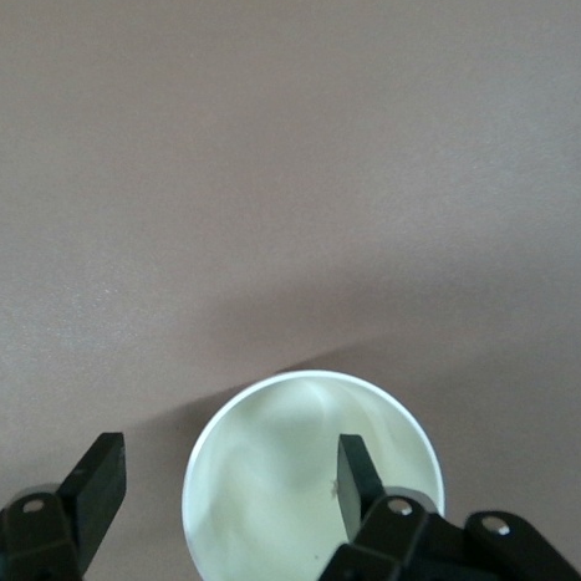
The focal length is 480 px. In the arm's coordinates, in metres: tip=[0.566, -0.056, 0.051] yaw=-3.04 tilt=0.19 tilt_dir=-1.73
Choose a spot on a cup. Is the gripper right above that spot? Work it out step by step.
Cup: pixel (260, 505)
Where the gripper would land: (231, 441)
Offset right in the image ≈ 0.011 m
Offset up in the image ≈ -0.025 m
Image right, in the arm's axes = (cos(yaw), sin(yaw)) = (cos(-3.04), sin(-3.04)) = (-0.995, -0.101)
Image up, in the arm's axes = (-sin(yaw), cos(yaw)) = (0.101, -0.995)
Move = offset right · image right + offset up · image up = 0.011 · (-0.995, -0.101) + (-0.025) · (0.101, -0.995) = (-0.013, 0.024) m
New position = tip + move = (0.566, -0.056) + (-0.013, 0.024) = (0.553, -0.032) m
Distance to move = √((-0.013)² + 0.024²) = 0.027 m
Lined up (within 0.02 m)? 0.027 ≥ 0.02, so no
